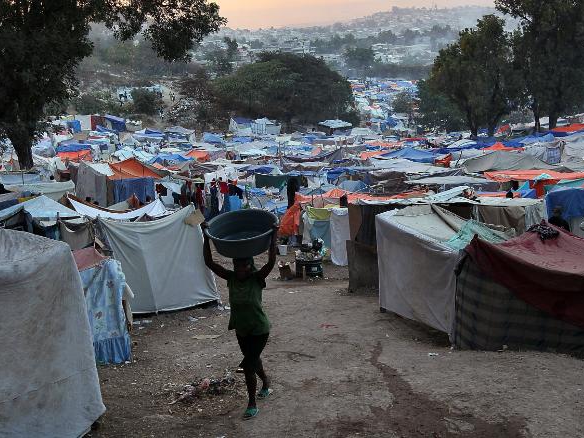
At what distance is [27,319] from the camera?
505 cm

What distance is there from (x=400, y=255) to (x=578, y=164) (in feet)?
47.9

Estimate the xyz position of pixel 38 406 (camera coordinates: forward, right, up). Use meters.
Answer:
(4.99, -1.62, -1.20)

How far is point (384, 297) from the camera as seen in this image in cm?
1002

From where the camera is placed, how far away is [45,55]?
528 inches

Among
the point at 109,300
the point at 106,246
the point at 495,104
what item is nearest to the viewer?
the point at 109,300

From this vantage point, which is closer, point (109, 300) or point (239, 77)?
point (109, 300)

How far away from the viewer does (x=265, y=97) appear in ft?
215

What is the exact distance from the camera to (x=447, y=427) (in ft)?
16.7

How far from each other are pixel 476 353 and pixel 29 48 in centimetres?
958

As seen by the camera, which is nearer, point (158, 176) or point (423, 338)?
point (423, 338)

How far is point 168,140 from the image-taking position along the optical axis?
45800 mm

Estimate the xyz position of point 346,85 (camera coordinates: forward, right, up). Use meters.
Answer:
(69.92, 4.96, 12.15)

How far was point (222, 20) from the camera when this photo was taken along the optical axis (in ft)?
54.3

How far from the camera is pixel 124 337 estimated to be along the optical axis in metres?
8.48

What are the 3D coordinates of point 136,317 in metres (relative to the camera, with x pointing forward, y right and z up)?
(11.19, -2.24, -1.42)

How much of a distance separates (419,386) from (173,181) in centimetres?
1917

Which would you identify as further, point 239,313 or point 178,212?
point 178,212

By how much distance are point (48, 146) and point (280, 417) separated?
3399 cm

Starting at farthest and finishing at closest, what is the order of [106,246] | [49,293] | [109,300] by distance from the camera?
[106,246] → [109,300] → [49,293]

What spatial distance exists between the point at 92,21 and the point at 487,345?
12.6 meters

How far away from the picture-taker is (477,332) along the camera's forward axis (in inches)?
289

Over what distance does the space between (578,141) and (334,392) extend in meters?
25.1
